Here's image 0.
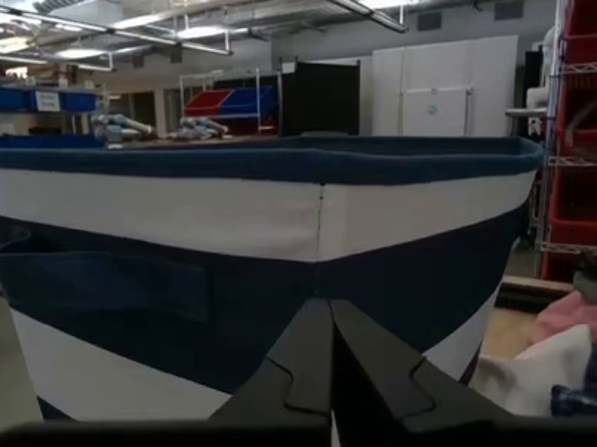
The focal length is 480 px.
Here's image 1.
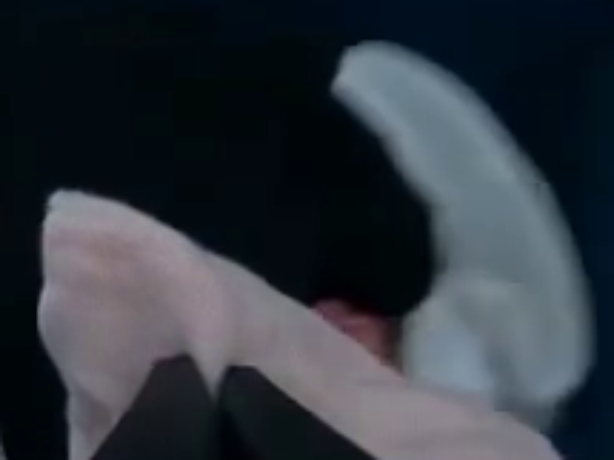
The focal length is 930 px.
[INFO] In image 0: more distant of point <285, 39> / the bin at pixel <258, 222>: Point <285, 39>
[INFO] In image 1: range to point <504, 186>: 0.28 meters
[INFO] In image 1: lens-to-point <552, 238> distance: 0.28 meters
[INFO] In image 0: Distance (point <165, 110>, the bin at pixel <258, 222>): 6.09 meters
